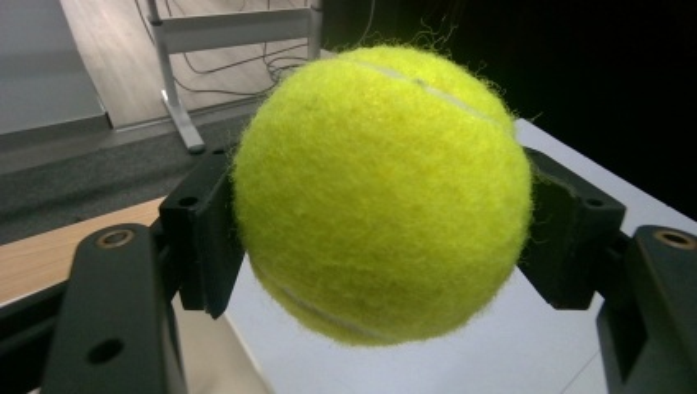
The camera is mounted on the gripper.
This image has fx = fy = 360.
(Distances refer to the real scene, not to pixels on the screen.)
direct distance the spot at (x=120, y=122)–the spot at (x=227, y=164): 1.8 metres
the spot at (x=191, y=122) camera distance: 1.6 metres
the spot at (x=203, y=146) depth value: 1.5 metres
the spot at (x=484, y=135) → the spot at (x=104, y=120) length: 1.8 metres
